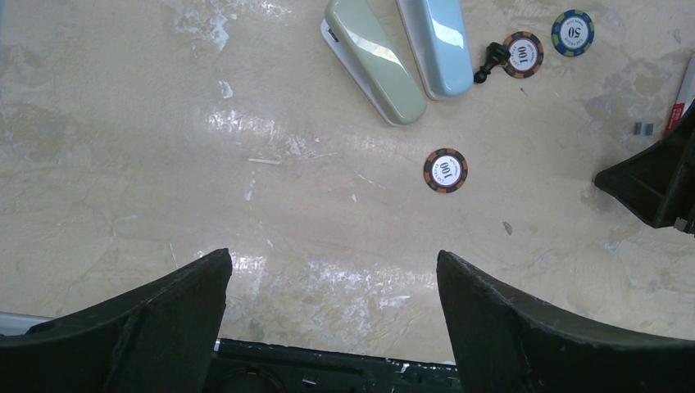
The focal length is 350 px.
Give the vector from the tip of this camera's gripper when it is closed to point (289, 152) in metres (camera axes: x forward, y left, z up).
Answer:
(0.148, 0.045, 0.064)

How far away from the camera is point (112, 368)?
73 millimetres

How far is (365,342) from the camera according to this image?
325 mm

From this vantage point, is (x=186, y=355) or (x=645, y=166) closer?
(x=186, y=355)

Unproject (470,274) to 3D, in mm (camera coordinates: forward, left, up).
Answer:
(111, -37, -24)

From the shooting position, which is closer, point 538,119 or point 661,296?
point 538,119

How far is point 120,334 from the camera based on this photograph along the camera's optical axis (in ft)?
0.246

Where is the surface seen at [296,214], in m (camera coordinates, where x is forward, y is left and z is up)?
(0.303, 0.049, -0.013)

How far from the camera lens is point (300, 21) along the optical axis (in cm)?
28.5

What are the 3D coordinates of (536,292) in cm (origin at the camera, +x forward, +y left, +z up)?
(33.9, -17.8, -9.0)

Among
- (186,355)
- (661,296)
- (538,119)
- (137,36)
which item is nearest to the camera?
(186,355)

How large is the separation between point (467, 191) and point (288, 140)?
16.5 cm

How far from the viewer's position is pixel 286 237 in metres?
0.304

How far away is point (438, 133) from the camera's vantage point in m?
0.309

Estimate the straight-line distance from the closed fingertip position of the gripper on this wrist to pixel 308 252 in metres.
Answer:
0.165

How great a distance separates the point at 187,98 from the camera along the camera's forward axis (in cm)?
28.2

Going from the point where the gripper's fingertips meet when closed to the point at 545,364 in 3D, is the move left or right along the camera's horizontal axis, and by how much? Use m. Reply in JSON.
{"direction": "right", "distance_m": 0.045}

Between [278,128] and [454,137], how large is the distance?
0.153m

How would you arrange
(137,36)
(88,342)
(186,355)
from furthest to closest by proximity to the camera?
(137,36), (186,355), (88,342)

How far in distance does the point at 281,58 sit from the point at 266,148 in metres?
0.074

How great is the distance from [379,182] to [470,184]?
3.27 inches

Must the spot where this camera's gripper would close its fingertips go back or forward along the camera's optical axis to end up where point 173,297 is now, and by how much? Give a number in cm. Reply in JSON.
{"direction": "back", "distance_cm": 5.1}

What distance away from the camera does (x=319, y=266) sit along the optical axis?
311mm

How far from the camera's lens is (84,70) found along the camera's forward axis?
0.271 metres

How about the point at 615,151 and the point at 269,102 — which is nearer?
the point at 269,102

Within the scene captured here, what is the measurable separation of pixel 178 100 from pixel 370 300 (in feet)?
0.773

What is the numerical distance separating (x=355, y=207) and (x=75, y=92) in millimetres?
240
